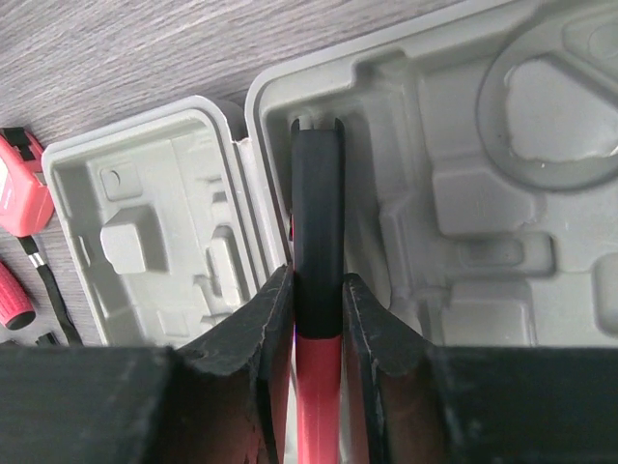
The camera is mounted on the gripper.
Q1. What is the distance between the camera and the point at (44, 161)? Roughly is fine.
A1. Looks like 21 cm.

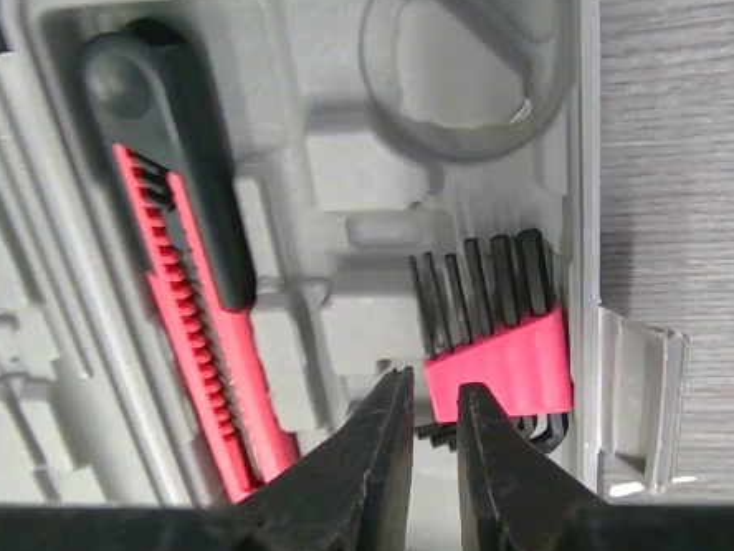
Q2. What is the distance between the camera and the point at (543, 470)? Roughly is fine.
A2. Looks like 9 cm.

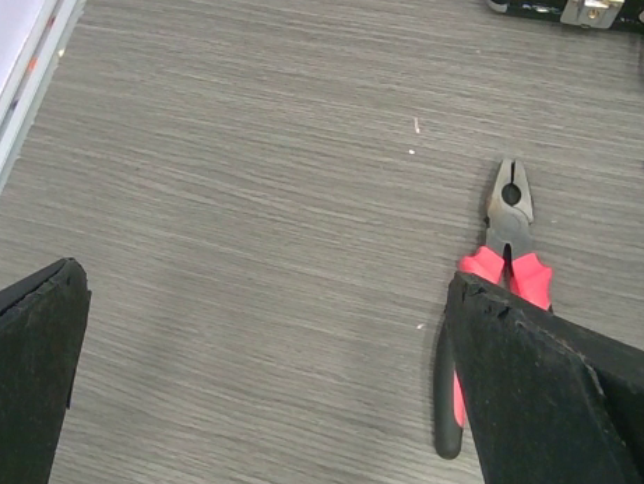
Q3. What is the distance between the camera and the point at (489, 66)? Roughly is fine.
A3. Looks like 37 cm.

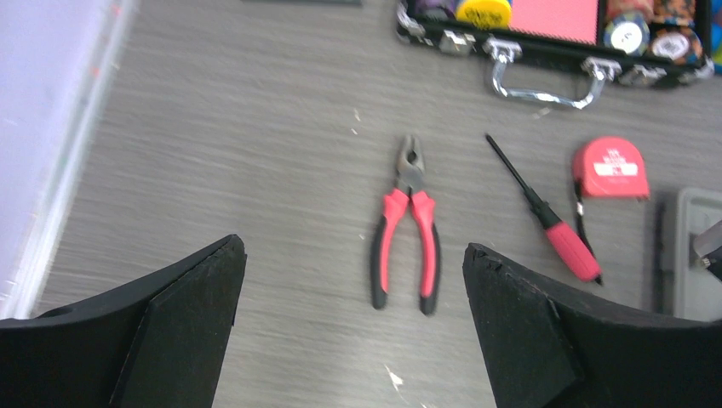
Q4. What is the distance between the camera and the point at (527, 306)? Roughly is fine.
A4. Looks like 9 cm.

